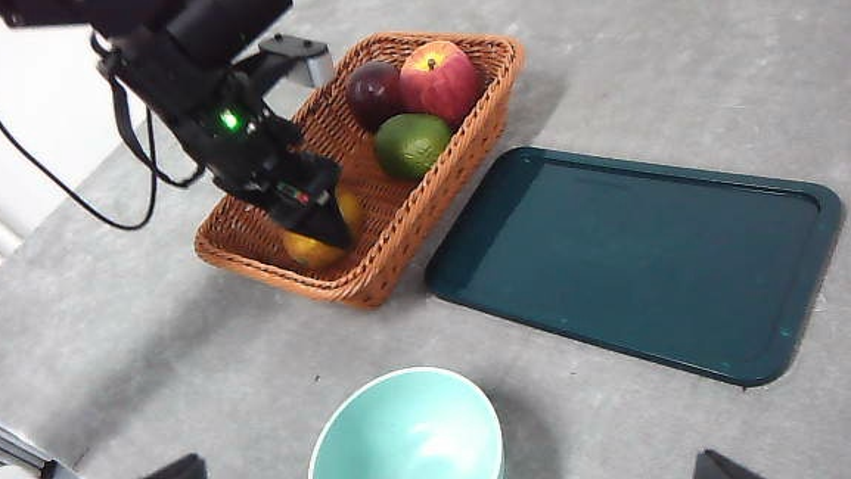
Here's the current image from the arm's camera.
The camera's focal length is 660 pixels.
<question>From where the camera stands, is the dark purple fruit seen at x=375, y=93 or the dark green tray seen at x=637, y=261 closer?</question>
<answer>The dark green tray is closest.</answer>
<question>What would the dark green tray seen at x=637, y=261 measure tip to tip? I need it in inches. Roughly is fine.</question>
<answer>It measures roughly 11 in.</answer>
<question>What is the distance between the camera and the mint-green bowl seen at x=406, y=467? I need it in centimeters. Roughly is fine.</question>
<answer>Roughly 43 cm.</answer>
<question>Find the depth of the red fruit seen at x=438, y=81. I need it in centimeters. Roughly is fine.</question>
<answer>It's 55 cm away.</answer>
